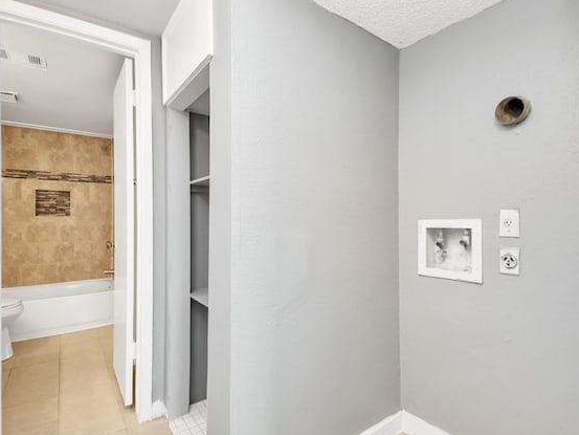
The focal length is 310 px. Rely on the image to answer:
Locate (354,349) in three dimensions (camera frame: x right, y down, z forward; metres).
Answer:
(0.34, 0.70, 1.68)

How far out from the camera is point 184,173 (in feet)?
6.49

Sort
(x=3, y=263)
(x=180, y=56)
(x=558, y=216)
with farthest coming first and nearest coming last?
(x=3, y=263)
(x=180, y=56)
(x=558, y=216)

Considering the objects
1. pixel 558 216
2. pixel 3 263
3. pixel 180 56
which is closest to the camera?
pixel 558 216

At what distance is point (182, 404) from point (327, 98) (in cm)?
201

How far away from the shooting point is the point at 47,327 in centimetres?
322

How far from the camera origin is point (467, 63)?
163cm

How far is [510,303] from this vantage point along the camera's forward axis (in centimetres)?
149

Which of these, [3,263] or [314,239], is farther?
[3,263]

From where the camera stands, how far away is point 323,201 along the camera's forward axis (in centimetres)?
155

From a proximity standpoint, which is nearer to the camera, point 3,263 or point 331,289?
point 331,289

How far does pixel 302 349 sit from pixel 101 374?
1922 millimetres

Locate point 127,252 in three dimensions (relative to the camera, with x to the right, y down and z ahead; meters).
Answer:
(-1.03, 0.22, 1.97)

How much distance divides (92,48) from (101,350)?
254 cm

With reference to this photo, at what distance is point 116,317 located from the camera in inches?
88.9

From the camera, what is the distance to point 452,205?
1692mm

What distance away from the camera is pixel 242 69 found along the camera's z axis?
128 centimetres

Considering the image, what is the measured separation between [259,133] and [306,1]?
71cm

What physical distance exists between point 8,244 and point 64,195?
802 millimetres

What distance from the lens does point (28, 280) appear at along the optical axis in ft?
12.1

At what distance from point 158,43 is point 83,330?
310 centimetres

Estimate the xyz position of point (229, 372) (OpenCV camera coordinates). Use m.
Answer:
(-0.24, 0.62, 1.26)

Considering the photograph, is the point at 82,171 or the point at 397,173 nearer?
the point at 397,173
